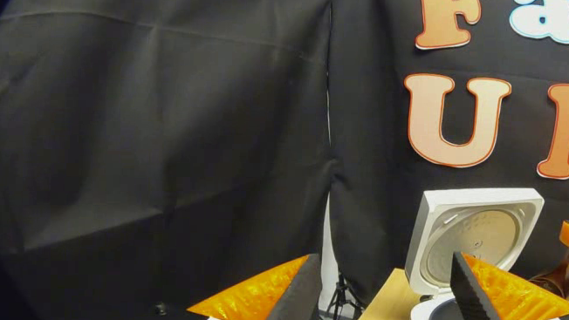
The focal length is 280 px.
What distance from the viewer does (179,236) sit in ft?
1.841

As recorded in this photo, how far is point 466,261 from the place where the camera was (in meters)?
0.114

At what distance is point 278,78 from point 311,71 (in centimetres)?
16.9

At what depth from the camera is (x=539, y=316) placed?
5.4 centimetres

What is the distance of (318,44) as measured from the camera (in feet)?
2.880

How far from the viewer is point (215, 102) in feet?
1.992

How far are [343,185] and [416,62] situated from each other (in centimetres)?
54.0

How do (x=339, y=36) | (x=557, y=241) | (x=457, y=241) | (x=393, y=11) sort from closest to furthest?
1. (x=457, y=241)
2. (x=557, y=241)
3. (x=393, y=11)
4. (x=339, y=36)

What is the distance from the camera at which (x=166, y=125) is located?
521mm

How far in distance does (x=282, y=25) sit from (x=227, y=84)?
287mm

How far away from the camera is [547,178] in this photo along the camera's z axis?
512 mm

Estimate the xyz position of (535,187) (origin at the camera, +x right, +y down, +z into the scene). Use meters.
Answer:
(0.680, 0.103, 0.541)

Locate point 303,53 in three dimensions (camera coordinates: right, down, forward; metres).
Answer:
(0.040, -0.374, 0.821)

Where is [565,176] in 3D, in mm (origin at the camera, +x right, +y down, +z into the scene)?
(746, 71, 472)

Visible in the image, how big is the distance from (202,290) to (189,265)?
0.094 meters

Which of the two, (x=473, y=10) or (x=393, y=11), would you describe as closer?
(x=473, y=10)

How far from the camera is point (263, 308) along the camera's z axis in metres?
0.104

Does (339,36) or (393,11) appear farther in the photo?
(339,36)

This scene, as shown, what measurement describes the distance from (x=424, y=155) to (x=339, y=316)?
1.039 meters

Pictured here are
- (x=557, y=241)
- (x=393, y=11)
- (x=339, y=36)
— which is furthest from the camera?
(x=339, y=36)

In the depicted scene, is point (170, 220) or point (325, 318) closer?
point (170, 220)

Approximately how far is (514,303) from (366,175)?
2.877 feet

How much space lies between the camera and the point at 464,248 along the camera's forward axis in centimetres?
36.7
